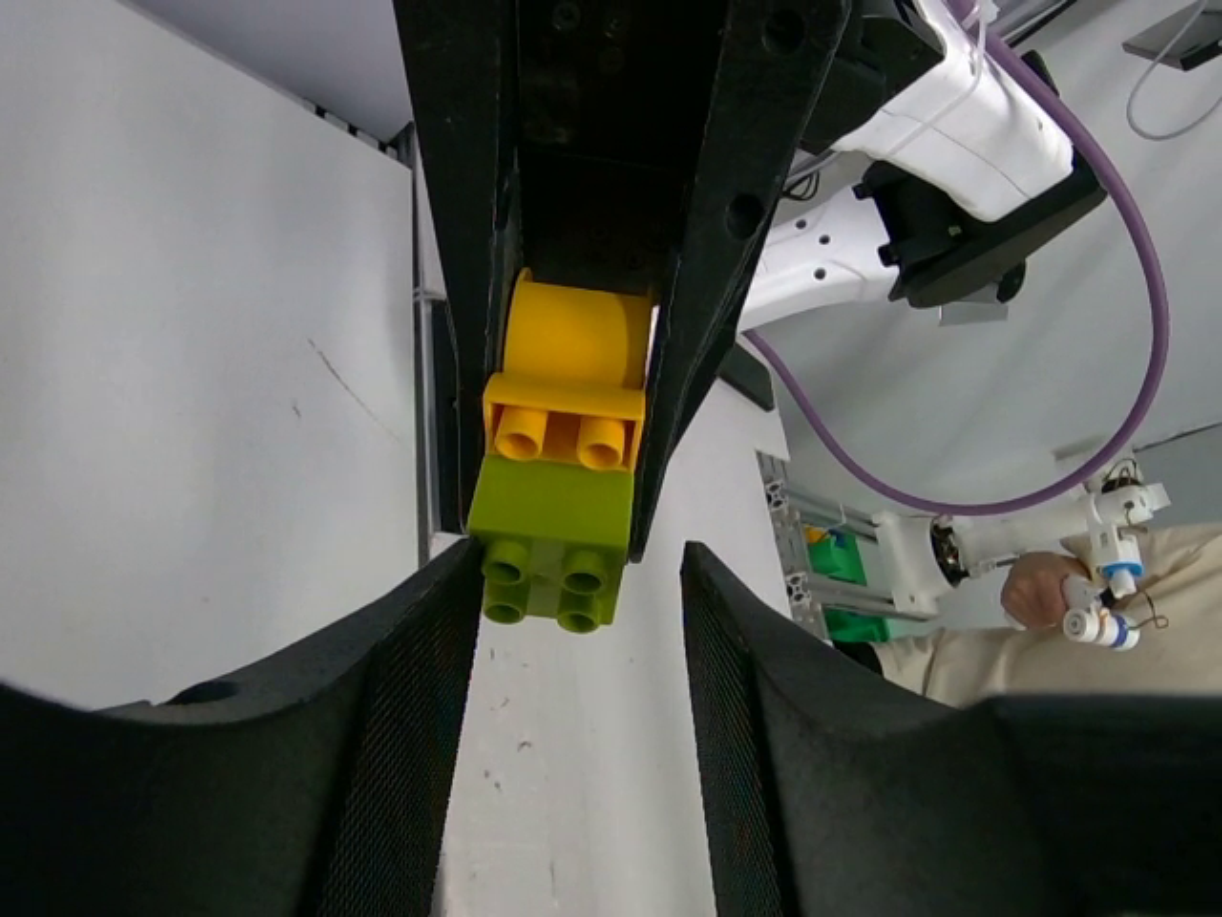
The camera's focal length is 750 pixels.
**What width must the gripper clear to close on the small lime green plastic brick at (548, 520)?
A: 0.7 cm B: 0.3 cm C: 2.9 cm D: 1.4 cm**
C

